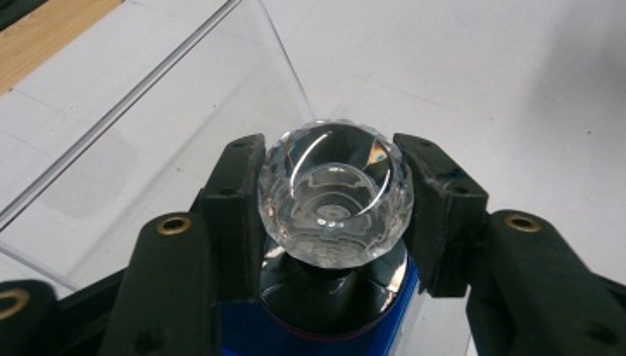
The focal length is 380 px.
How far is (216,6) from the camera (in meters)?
0.316

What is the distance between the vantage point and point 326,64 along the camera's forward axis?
0.273 metres

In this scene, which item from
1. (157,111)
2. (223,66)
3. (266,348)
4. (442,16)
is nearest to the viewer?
(266,348)

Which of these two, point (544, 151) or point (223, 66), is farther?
point (223, 66)

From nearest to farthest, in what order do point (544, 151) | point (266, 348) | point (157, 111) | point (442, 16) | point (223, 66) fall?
point (266, 348) < point (544, 151) < point (157, 111) < point (223, 66) < point (442, 16)

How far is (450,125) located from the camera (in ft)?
0.785

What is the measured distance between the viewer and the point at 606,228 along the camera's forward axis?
0.198 meters

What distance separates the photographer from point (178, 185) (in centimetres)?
21.8

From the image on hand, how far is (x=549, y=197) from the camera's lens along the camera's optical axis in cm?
20.9

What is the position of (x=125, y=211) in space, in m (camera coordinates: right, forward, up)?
(-0.106, 0.209, -0.019)

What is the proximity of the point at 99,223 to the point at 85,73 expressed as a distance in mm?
131

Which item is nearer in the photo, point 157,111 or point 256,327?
point 256,327

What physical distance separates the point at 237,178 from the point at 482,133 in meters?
0.196

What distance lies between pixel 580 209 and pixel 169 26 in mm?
311

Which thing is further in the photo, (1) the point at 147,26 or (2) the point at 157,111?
(1) the point at 147,26

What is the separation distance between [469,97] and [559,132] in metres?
0.058

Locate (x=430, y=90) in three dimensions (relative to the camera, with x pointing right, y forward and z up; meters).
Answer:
(0.079, 0.257, 0.059)

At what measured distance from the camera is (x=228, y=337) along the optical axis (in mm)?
157

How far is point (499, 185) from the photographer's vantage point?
214mm

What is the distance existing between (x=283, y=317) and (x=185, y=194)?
0.132 metres

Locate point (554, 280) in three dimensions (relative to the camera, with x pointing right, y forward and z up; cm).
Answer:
(3.9, 6.0, -1.7)

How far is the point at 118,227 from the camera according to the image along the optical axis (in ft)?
0.669
